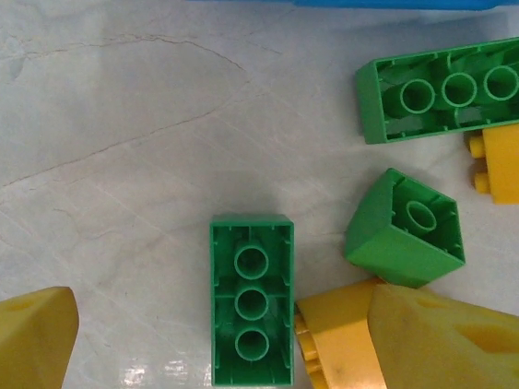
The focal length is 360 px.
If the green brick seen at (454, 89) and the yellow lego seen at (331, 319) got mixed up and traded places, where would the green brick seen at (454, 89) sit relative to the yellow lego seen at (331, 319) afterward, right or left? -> left
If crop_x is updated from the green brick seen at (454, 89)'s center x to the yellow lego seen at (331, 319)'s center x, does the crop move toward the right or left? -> left
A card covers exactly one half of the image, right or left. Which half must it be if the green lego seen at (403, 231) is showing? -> left
